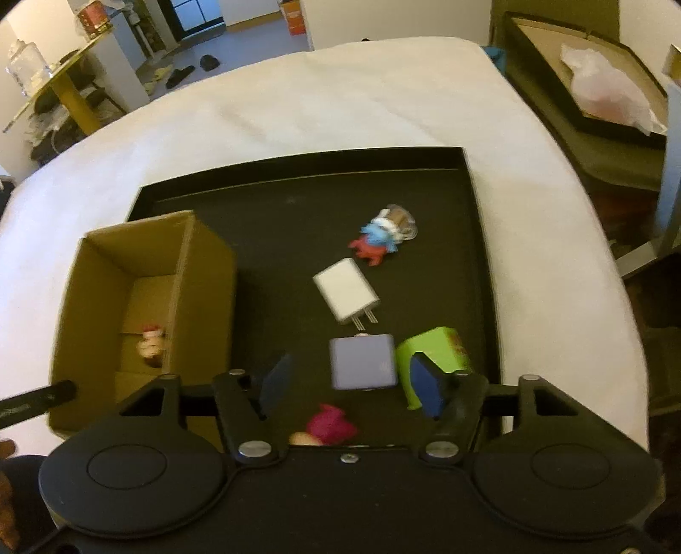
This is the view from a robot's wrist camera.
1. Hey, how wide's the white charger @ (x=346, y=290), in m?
0.039 m
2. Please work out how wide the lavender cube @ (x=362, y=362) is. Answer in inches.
1.8 in
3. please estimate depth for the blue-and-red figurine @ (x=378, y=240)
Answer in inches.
11.2 in
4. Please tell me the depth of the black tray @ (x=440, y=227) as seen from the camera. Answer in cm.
30.2 cm
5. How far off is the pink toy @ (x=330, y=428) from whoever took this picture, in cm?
21.9 cm
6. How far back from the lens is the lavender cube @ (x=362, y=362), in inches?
8.7 in
